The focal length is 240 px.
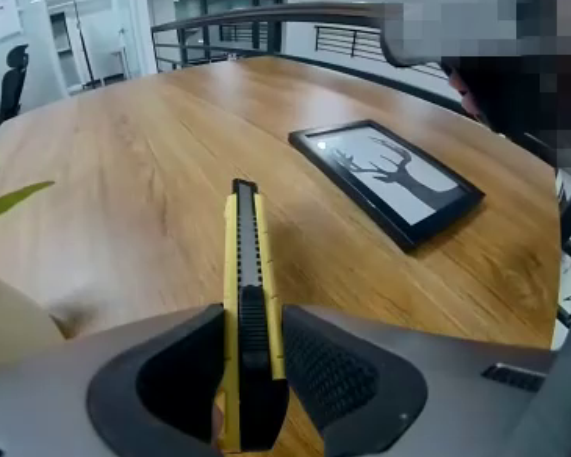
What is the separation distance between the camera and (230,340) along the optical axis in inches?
4.08

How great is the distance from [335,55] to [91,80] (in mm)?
5394

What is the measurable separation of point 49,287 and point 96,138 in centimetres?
27.5

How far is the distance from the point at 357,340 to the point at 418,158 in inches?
11.39

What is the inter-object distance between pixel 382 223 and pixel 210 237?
0.488 ft

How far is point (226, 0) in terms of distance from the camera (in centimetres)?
372.6

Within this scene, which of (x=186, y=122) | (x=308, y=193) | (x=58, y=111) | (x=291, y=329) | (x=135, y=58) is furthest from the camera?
(x=135, y=58)

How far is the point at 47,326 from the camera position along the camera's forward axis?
100mm

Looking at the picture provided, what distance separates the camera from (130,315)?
0.446 ft

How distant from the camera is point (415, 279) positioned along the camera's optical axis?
0.18 m

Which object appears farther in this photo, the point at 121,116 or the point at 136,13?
the point at 136,13

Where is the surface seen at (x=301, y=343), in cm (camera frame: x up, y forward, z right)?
(-4.4, 8.8, 0.7)

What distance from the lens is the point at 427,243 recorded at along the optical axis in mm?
204

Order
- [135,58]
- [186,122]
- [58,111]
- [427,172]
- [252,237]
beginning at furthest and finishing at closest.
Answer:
[135,58], [58,111], [186,122], [427,172], [252,237]

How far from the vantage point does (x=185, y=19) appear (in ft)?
4.42

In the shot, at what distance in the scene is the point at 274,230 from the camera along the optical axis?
199mm

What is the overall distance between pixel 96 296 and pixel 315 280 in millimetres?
160

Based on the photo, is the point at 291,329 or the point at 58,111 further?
the point at 58,111

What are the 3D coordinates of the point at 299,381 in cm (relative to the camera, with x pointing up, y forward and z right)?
(-6.0, 8.7, 0.7)

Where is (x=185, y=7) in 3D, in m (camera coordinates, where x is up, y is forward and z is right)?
(4.663, 3.417, -1.980)

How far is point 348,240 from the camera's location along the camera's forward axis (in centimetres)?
20.0

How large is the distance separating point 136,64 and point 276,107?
3.06 m
